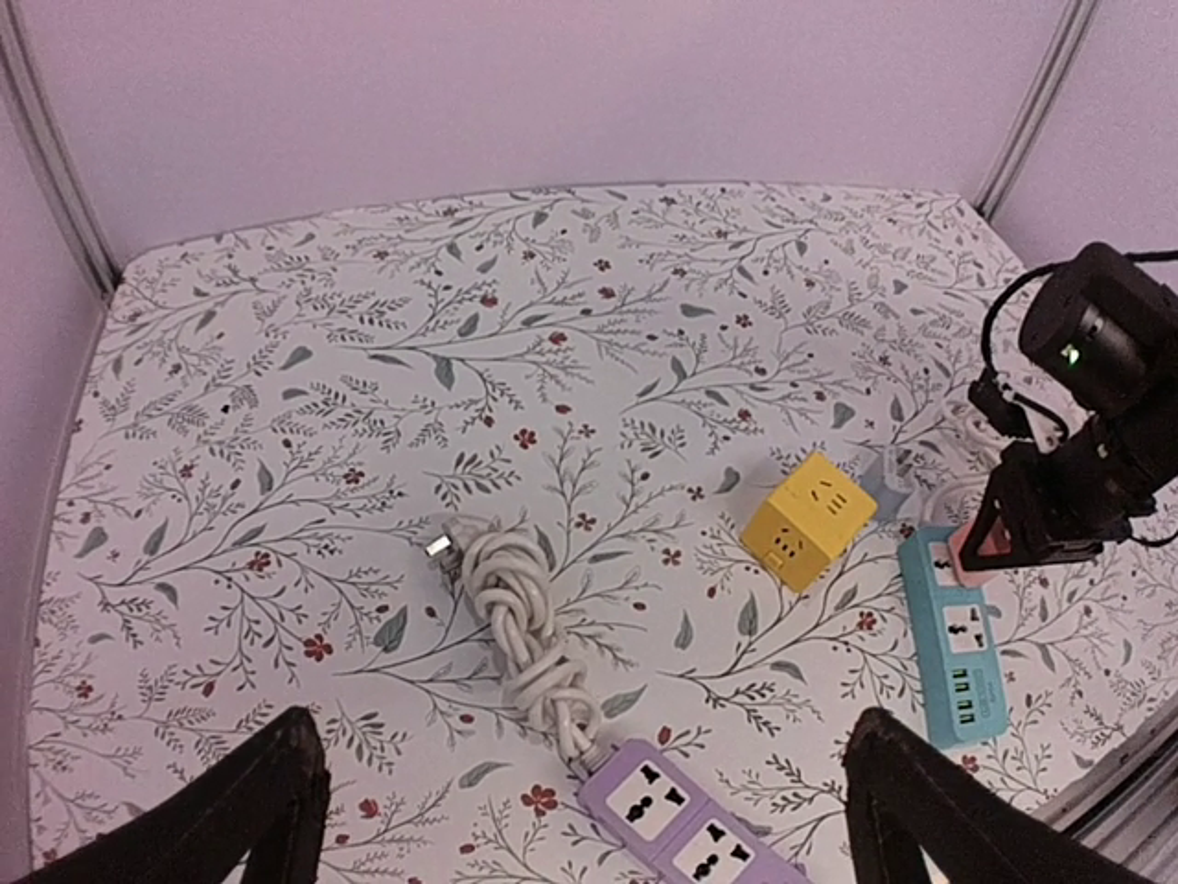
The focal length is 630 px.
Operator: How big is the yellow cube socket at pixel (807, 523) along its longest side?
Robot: 8.1 centimetres
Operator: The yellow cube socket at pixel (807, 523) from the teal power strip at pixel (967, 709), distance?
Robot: 17.6 centimetres
